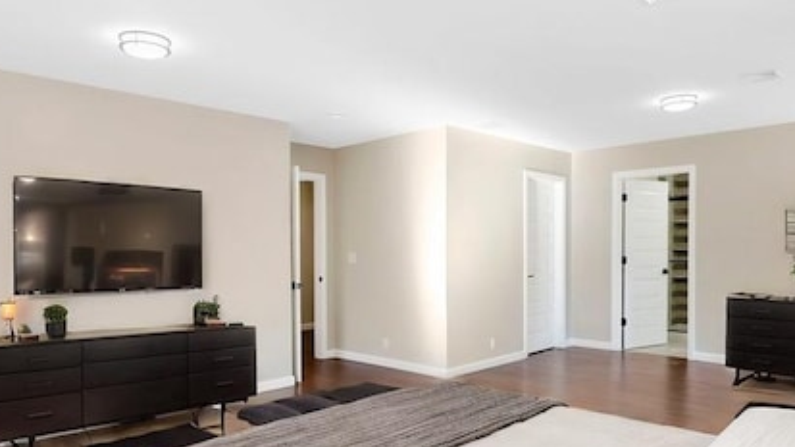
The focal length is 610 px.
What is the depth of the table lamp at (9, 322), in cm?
371.7
